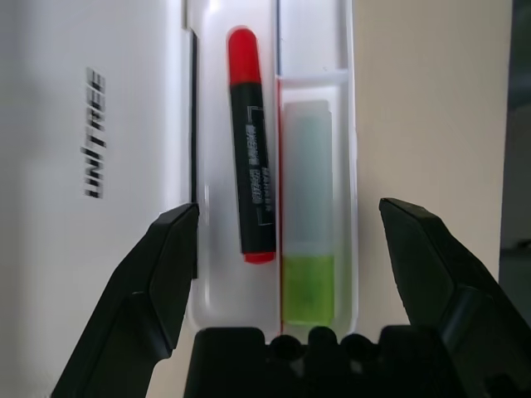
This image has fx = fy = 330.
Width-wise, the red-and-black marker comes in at 1.6 centimetres.
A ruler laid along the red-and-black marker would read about 12.5 centimetres.
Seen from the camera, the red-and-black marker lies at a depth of 16.4 centimetres.
